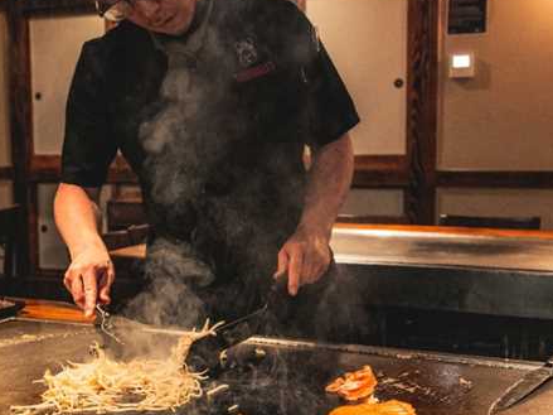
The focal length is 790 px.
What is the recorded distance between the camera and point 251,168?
271cm

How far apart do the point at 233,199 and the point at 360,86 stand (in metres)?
4.57

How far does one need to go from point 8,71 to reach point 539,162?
18.0 feet

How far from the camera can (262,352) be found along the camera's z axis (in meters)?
2.11

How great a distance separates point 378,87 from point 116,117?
453 cm

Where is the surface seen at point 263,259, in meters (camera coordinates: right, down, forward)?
(-0.05, 0.18, 2.75)

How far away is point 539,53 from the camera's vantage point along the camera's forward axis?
6562 millimetres

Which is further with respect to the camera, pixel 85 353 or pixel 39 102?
pixel 39 102

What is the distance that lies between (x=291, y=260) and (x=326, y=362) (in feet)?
1.05

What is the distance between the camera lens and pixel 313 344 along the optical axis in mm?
2173

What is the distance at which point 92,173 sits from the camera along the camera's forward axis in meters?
2.75

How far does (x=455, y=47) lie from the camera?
675cm

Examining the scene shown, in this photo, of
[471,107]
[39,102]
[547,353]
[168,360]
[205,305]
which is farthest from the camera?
[39,102]

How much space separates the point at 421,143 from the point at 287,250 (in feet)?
15.8

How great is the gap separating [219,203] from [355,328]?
3.53 feet

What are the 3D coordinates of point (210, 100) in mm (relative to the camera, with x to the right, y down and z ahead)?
(-228, -370, 2734)

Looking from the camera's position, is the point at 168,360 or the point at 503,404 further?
the point at 168,360

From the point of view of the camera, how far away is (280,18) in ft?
9.10

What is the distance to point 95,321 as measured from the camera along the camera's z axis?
2.37 meters

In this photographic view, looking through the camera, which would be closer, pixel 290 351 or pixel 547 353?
pixel 290 351

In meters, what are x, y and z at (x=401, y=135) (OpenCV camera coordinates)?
(1.08, -0.62, 7.00)

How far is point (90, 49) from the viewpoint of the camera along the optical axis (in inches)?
108

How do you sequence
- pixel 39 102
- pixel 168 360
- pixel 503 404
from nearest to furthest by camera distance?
pixel 503 404, pixel 168 360, pixel 39 102
